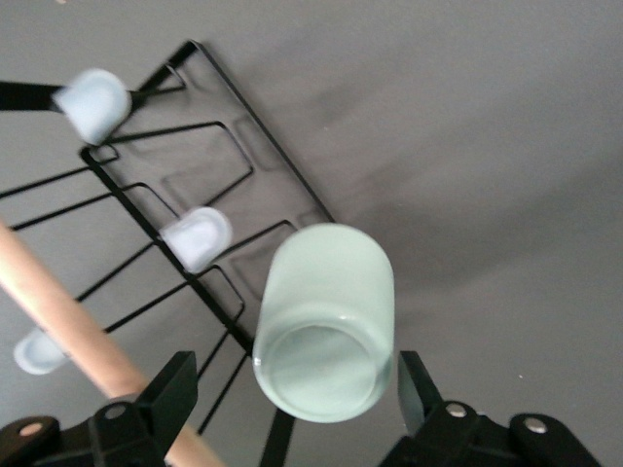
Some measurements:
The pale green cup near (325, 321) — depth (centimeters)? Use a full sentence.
From where the picture was taken, the pale green cup near (325, 321) is about 14.5 centimeters away.
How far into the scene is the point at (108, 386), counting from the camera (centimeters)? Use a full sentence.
The distance between the lens and the point at (108, 386) is 14.0 centimeters.
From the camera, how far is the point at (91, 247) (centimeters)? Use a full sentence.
The point at (91, 247) has a depth from the camera of 32.6 centimeters.
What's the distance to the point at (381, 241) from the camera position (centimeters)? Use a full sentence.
Relative to the camera, the point at (381, 241) sits at a depth of 29.7 centimeters.
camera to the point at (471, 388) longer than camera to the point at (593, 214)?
yes
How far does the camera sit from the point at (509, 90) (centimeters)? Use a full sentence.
The depth of the point at (509, 90) is 25.5 centimeters.
